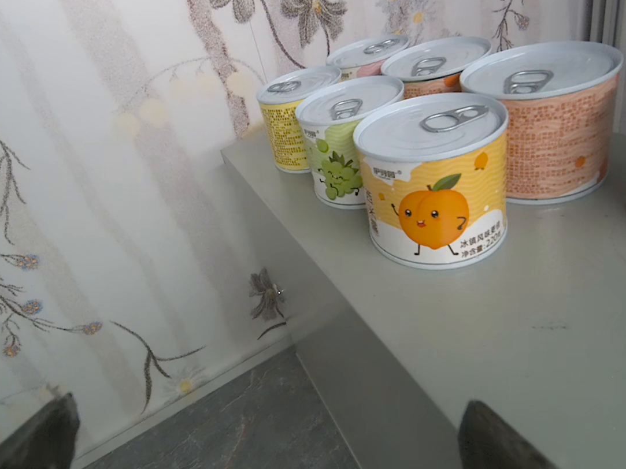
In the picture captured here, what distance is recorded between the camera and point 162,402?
640mm

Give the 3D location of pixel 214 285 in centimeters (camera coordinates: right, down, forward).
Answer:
(-15.7, 7.2, 60.2)

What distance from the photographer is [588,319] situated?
0.585 ft

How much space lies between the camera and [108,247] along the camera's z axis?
0.50 meters

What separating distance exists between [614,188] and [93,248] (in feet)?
1.73

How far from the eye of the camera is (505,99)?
8.29 inches

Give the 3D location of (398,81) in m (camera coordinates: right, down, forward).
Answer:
(0.057, -0.099, 0.265)

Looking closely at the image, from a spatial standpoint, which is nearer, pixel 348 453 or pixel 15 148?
pixel 15 148

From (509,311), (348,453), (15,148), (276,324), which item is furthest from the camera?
(276,324)

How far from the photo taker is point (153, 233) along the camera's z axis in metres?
0.52

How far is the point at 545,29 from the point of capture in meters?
0.70

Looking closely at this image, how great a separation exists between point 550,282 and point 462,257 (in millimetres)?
37

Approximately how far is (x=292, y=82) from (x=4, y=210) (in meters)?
0.38

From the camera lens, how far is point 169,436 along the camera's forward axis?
0.58 m

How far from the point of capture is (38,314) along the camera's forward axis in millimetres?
490

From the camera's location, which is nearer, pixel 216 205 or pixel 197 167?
pixel 197 167

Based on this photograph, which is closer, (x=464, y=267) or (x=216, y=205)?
(x=464, y=267)

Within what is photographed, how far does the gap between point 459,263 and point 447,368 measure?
58 millimetres

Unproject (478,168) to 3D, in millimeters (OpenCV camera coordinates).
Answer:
(74, -29, 186)

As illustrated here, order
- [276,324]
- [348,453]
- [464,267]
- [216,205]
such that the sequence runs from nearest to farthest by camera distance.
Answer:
[464,267]
[348,453]
[216,205]
[276,324]

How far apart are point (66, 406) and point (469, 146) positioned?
0.568 ft

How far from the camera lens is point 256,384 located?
613mm

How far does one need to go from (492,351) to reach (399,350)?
0.119 ft
